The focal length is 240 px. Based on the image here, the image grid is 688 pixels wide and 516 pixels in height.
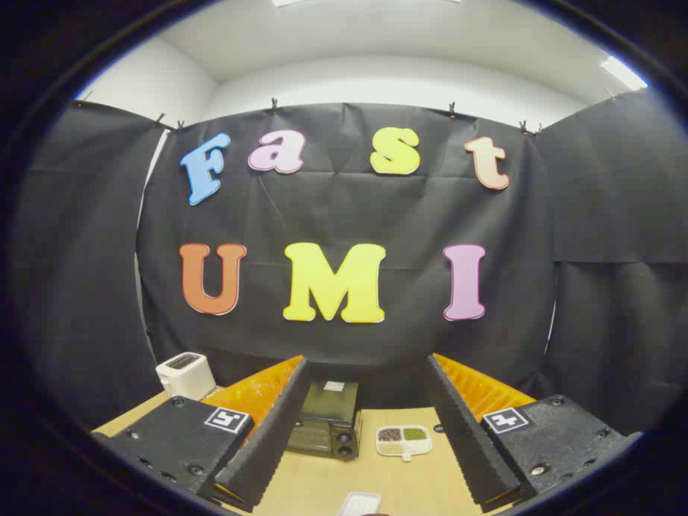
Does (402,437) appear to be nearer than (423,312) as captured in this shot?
Yes

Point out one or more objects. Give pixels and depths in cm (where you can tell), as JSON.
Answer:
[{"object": "black toaster oven", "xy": [327, 423], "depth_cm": 39.5}, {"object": "white toaster", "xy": [184, 375], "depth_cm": 56.1}, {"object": "white divided dish", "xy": [404, 440], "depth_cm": 47.4}, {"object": "white tray", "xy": [357, 506]}, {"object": "light wooden table", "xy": [408, 482]}]

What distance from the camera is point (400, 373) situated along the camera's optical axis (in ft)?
2.46

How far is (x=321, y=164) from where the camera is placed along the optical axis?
0.85 meters

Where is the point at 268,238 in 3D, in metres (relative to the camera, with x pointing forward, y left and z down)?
(0.849, 0.278, -0.080)

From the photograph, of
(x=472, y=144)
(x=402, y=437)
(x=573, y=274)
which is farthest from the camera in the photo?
(x=472, y=144)

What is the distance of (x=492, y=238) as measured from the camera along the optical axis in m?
0.76

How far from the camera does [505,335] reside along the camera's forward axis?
715mm

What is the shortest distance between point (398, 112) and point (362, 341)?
3.470ft

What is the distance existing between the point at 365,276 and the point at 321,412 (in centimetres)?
51.8

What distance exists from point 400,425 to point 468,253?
0.72 m

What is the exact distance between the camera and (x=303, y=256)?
2.754 feet

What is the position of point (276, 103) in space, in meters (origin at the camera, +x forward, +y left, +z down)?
(0.881, 0.351, -0.844)

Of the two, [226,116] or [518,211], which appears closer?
[518,211]

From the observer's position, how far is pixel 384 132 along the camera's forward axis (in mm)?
832

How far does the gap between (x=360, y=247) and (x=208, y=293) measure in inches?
24.66

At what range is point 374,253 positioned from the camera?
0.82m

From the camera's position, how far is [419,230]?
807 mm
